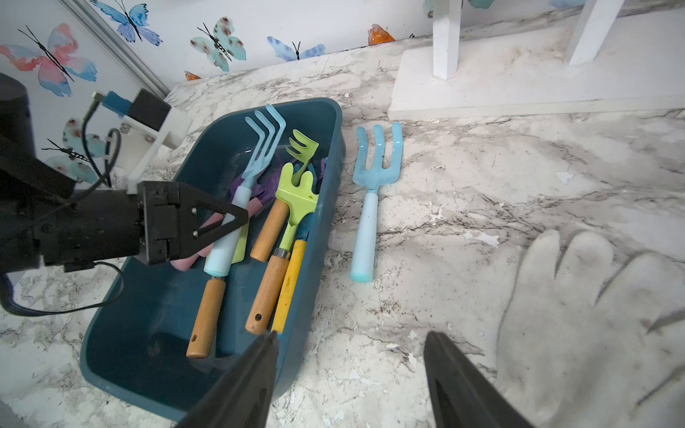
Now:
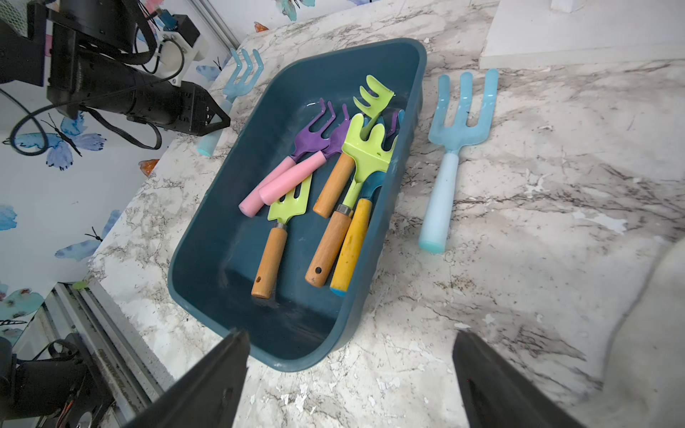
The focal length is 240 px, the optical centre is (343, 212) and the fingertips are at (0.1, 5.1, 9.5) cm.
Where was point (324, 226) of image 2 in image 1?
[262, 271]
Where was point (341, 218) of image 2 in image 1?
[278, 261]
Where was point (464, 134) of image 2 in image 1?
[381, 175]
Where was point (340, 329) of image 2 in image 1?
[279, 372]
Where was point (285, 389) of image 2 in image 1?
out of view
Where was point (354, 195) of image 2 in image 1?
[290, 237]
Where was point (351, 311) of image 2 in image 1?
[288, 352]
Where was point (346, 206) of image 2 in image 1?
[283, 249]
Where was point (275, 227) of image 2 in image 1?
[212, 278]
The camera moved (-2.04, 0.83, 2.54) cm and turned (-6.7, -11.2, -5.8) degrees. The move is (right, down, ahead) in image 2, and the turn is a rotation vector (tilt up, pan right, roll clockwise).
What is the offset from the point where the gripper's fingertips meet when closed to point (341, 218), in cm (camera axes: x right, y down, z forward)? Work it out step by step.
Same point in image 1: (278, 261)
Lens distortion: small
Corrected for the turn = (278, 261) rotated by (6.7, 11.2, 5.8) degrees = (324, 227)
Shift in x = 324 - 341 = -17 px
Pixels from centre = 324 - 343 = -19 px
Depth = (focal length * move right - pixels from centre * move ahead) / shift = (240 * (-2.04) - (-19) * 2.54) / (-17) = (-489.6 - (-48.26)) / (-17) = -441.34 / (-17) = 26.0 cm
Right of the camera = (x - centre x) * depth / focal length = (341 - 343) * 26.0 / 240 = -0.2 cm
Down from the camera = (y - centre y) * depth / focal length = (218 - 212) * 26.0 / 240 = 0.7 cm
Offset = (right, down, depth) - fingertips = (-0.2, 0.7, 26.0) - (0.1, 5.1, 9.5) = (-0.3, -4.4, 16.5) cm
Is that point where the fingertips would close? no
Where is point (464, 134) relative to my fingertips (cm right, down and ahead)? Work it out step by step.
Same point in image 1: (381, 175)
Lens distortion: small
Corrected for the turn = (381, 175) rotated by (6.7, 11.2, 5.8) degrees = (438, 150)
Shift in x = 438 - 464 = -26 px
Pixels from centre = 438 - 343 = 95 px
Depth = (focal length * move right - pixels from centre * move ahead) / shift = (240 * (-2.04) - 95 * 2.54) / (-26) = (-489.6 - 241.3) / (-26) = -730.9 / (-26) = 28.1 cm
Right of the camera ≈ 14.1 cm
Down from the camera ≈ -8.5 cm
Offset = (right, down, depth) - fingertips = (14.1, -8.5, 28.1) - (0.1, 5.1, 9.5) = (14.0, -13.6, 18.6) cm
Is that point where the fingertips would close? no
